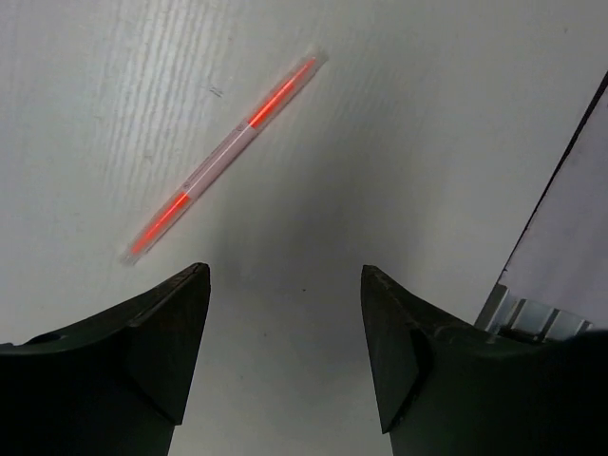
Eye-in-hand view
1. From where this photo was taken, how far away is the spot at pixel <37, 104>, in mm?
178 mm.
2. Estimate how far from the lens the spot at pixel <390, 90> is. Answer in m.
0.20 m.
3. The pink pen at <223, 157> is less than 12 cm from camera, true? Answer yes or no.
No.
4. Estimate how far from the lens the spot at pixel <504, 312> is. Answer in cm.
25 cm.
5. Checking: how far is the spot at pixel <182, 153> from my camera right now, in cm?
19 cm.
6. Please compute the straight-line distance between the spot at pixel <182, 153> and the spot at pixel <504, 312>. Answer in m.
0.23 m.
